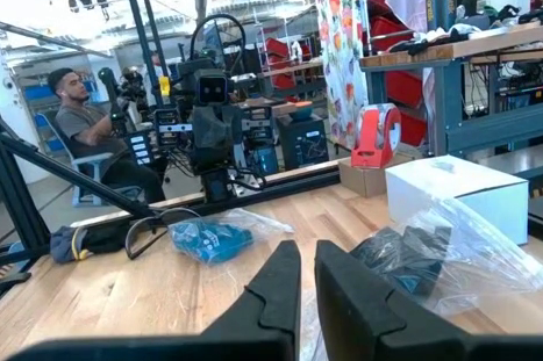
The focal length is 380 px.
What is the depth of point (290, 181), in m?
0.821
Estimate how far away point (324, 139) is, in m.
2.258
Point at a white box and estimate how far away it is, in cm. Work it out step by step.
Location: (443, 177)
Edge pixels: (386, 183), (527, 207)
Size in pixels = √((527 − 386)² + (207 − 183)²) = 143 px
Real size ≈ 17.6 cm
Distance = focal length × real size ÷ size in pixels = 380 × 17.6 ÷ 143 = 46.8 cm
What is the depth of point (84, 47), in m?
4.396
